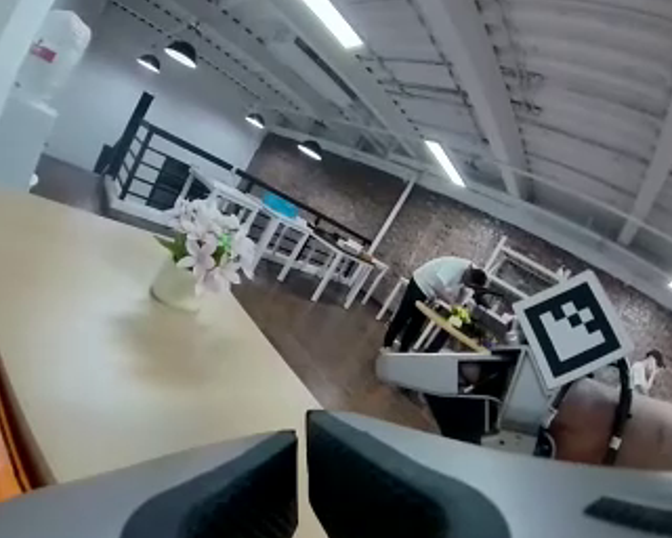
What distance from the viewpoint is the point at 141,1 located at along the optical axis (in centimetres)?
340.0

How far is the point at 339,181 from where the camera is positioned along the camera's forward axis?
5031 mm

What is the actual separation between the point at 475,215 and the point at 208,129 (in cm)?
444.7

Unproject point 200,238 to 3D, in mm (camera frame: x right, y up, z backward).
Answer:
(-226, 51, -498)

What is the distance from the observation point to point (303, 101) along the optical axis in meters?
4.71

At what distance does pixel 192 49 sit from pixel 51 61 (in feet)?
10.52

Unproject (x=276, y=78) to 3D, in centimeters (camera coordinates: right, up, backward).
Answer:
(-88.4, 296.6, -440.6)

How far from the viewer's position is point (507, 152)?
3.31 m

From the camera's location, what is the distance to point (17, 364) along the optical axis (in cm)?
22.9

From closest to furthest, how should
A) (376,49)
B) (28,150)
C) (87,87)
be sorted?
(28,150), (376,49), (87,87)

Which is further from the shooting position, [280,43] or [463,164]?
[463,164]

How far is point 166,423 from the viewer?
30.8 cm

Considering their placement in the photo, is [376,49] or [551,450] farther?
[376,49]

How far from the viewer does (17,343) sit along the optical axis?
0.25 metres

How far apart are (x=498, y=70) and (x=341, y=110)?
2.87m

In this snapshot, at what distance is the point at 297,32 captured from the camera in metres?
2.89

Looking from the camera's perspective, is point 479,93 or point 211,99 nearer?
point 479,93

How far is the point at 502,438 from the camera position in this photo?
7.97 inches

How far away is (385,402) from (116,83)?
5.64m

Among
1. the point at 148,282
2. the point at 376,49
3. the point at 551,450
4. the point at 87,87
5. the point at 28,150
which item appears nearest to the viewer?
the point at 551,450

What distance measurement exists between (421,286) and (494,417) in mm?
3029

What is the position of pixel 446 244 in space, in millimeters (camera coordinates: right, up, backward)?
(1633, 352, -4605)

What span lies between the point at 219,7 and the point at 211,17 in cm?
27.6
